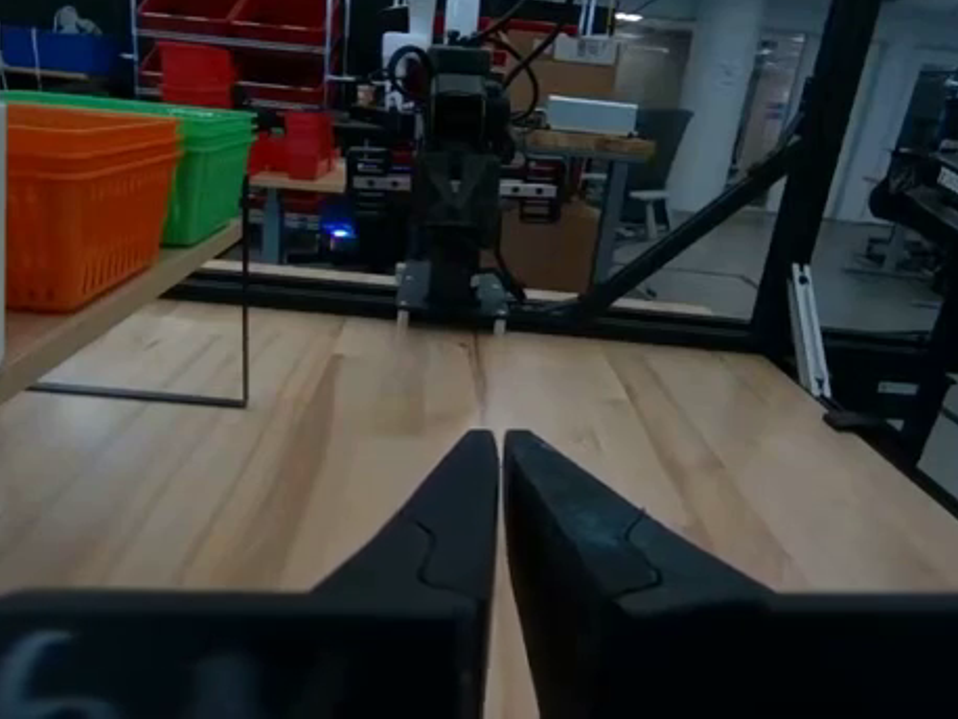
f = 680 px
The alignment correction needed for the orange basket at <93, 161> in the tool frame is 14.6 cm left and 3.5 cm up.
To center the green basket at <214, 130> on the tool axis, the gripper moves 13.9 cm left and 4.2 cm up.
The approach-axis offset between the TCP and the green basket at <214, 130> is 29.2 cm.
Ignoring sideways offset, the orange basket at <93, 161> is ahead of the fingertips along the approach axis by 16.8 cm.
